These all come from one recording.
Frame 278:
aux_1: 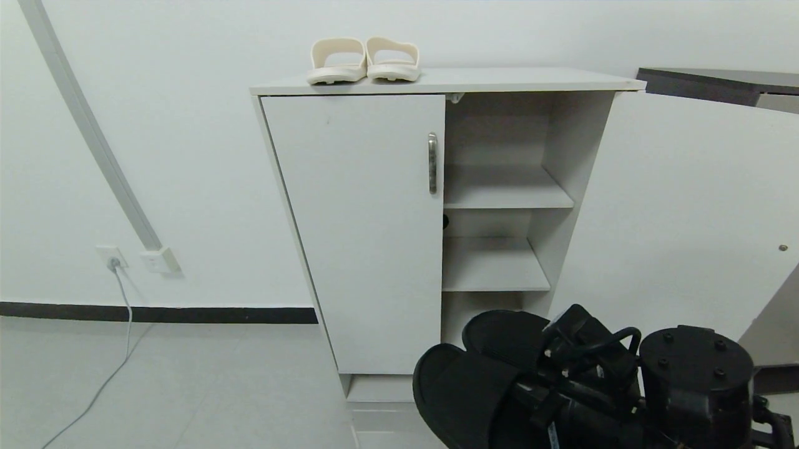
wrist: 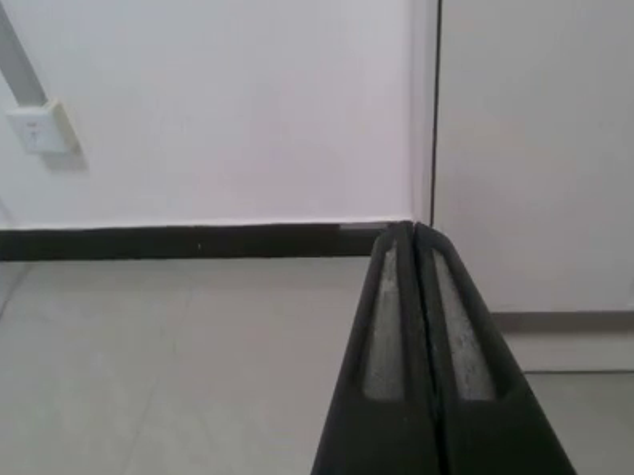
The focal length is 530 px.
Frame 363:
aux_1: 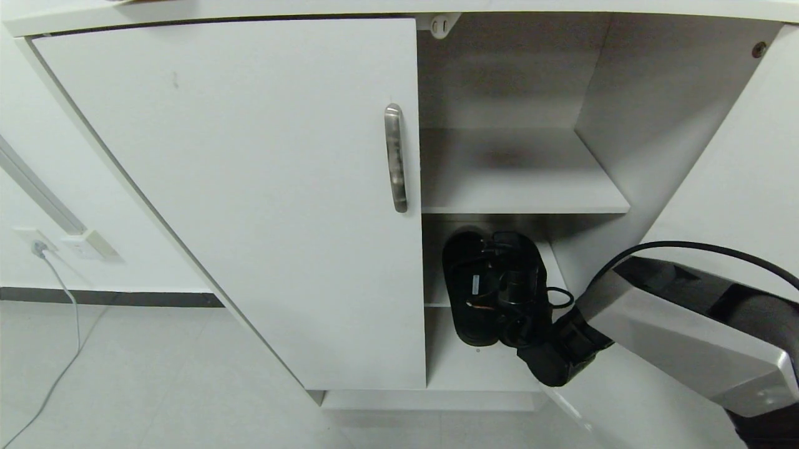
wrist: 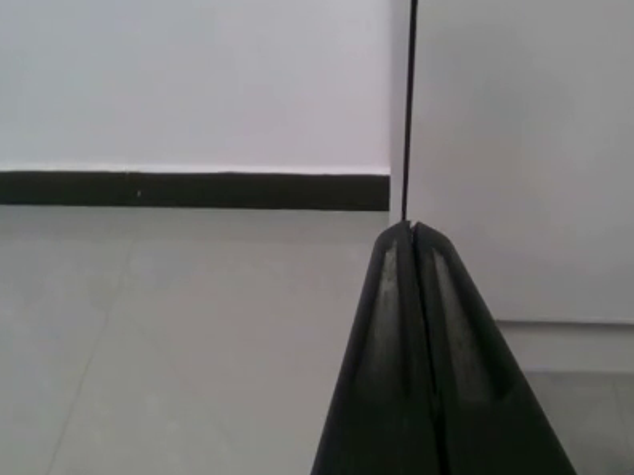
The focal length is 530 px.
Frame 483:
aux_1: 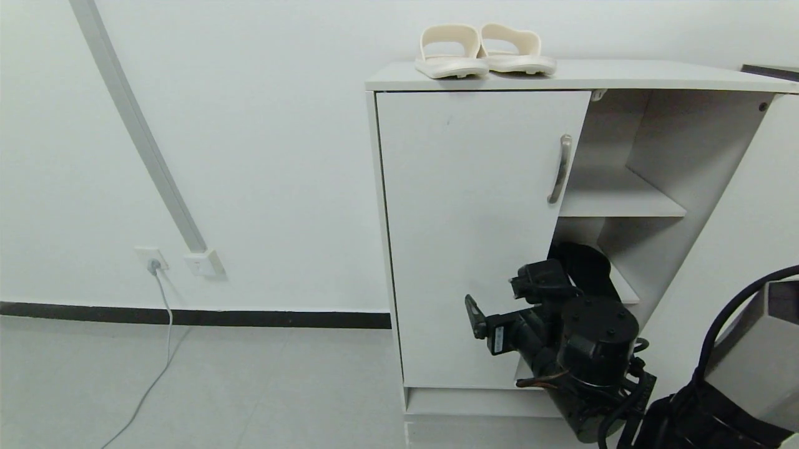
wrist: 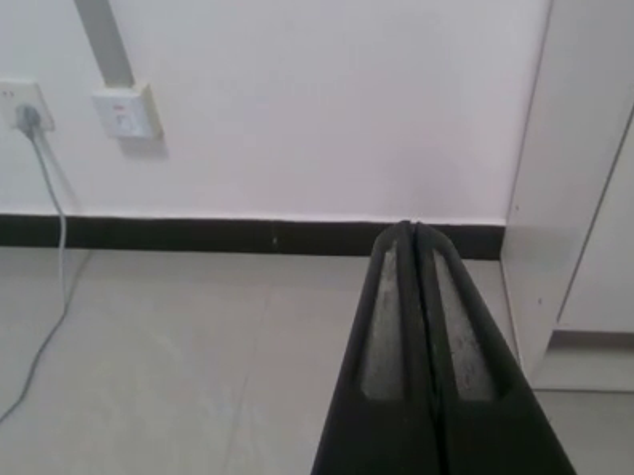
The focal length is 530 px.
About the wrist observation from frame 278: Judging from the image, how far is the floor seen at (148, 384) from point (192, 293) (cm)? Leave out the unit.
15.2

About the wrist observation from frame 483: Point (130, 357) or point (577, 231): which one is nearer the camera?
point (577, 231)

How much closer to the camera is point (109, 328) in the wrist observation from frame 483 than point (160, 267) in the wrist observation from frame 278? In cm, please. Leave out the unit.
12.2

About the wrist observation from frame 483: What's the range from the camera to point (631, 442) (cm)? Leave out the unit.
53.6

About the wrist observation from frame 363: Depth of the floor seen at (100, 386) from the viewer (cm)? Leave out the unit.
56.8

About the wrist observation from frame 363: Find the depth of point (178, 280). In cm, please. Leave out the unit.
63.8

